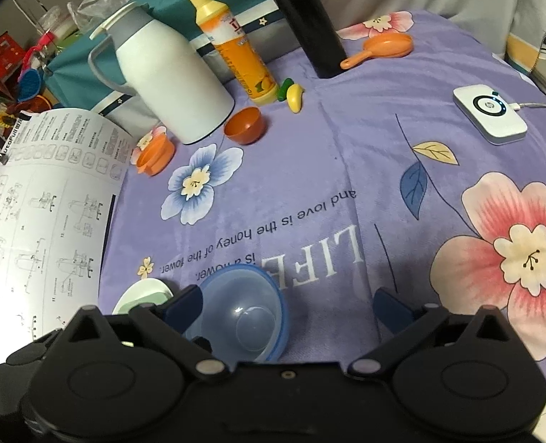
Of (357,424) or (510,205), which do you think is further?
(510,205)

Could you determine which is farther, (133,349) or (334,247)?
(334,247)

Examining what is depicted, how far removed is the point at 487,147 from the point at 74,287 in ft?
2.29

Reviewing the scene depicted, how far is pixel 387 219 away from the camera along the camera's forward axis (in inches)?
8.98

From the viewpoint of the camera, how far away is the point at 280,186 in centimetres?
32.1

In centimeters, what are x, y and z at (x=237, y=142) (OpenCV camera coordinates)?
(-5.5, -12.1, 39.6)

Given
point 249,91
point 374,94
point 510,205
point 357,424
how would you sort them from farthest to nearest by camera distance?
point 249,91 > point 374,94 > point 510,205 > point 357,424

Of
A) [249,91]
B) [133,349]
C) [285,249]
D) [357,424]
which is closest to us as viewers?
[357,424]

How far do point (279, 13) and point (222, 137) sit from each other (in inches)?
10.19

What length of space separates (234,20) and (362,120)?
0.25 meters

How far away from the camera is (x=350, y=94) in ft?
1.15

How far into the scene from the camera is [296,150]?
343mm

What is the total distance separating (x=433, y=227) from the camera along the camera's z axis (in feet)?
0.66

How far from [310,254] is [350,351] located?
3.99 inches

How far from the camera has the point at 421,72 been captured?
11.78 inches

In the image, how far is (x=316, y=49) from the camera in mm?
361

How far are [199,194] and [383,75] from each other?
33.8cm

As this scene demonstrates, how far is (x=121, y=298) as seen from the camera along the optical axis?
0.34m

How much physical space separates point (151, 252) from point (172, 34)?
381 mm

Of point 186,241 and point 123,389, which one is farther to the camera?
point 186,241

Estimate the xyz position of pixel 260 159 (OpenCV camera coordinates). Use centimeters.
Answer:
(-1.8, -8.8, 37.0)

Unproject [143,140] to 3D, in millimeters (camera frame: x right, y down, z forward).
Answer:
(-358, -223, 647)

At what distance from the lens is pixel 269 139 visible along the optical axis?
0.38 meters
